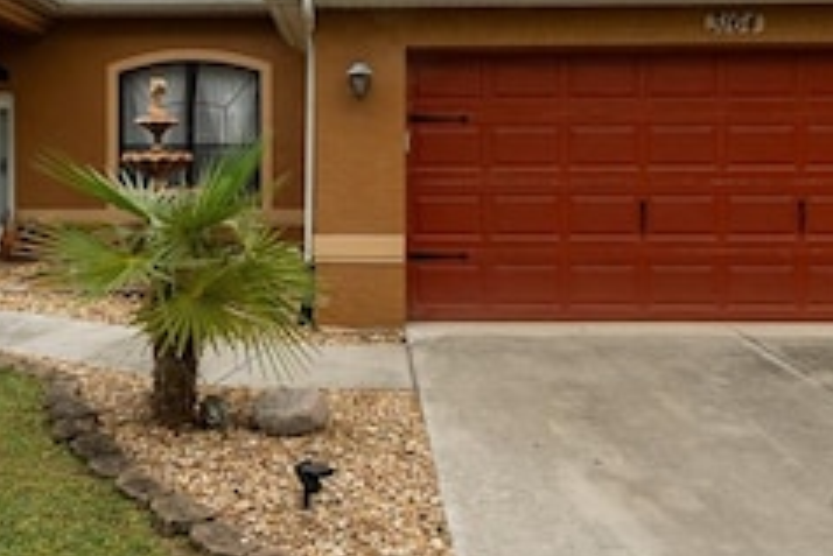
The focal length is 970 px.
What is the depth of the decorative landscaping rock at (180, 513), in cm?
391.0
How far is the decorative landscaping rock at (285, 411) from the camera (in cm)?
503.9
